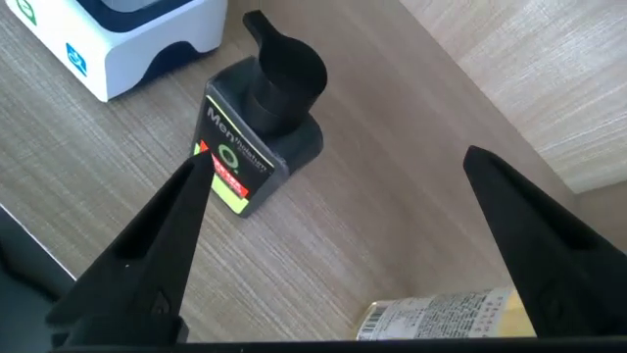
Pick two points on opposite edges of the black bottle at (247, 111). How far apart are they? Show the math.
Actual span ~ 6.3 cm
Endpoints: (206, 89), (320, 151)
Span in pixels = sqrt((320 - 206)**2 + (151 - 89)**2) = 130 px
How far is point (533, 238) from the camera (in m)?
0.08
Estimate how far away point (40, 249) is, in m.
0.17
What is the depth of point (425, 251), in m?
0.27
